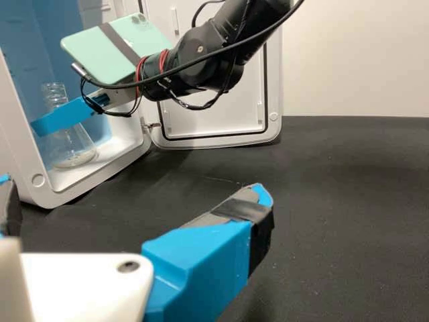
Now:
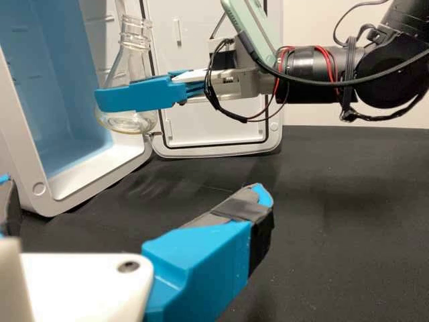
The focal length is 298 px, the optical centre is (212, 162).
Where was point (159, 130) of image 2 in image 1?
[157, 121]
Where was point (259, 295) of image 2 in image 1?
[262, 283]
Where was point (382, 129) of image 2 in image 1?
[381, 118]
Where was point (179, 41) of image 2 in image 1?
[176, 30]
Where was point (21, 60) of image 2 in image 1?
[17, 51]
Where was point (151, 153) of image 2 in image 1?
[150, 144]
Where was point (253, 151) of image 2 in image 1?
[253, 142]
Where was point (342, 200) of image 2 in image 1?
[342, 189]
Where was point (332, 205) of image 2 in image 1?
[333, 194]
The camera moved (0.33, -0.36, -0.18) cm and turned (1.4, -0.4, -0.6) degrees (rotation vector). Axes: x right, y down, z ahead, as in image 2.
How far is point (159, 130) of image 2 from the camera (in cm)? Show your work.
Match in image 1: (157, 121)
Lens distortion: small
Corrected for the turn = (157, 121) rotated by (-1.4, 0.4, 0.6) degrees = (160, 128)
Parallax in y = 128 - 130 = -2 px, too small to triangulate
Depth ~ 61.7 cm
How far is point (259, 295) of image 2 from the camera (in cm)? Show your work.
Match in image 1: (262, 283)
Lens distortion: small
Corrected for the turn = (262, 283) rotated by (-1.4, 0.4, 0.6) degrees = (263, 292)
Parallax in x = 263 - 259 = 4 px, too small to triangulate
Depth ~ 29.1 cm
